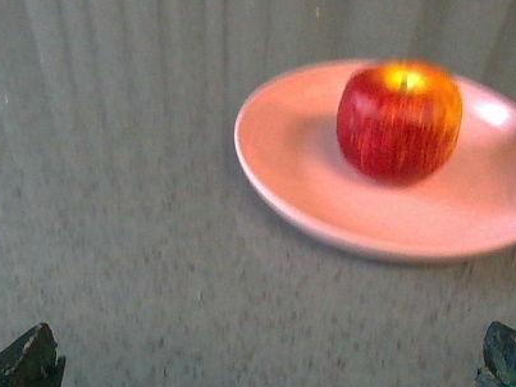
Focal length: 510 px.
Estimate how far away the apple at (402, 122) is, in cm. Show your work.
Physical size ≈ 6.6 cm
Opposite edges: (337, 122), (460, 122)
Apparent size = 460 − 337 = 123 px
Depth = focal length × physical size / apparent size = 510 × 6.6 / 123 = 27.4 cm
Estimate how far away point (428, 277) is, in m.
0.27
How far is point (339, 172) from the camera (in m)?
0.33
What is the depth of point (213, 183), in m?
0.33
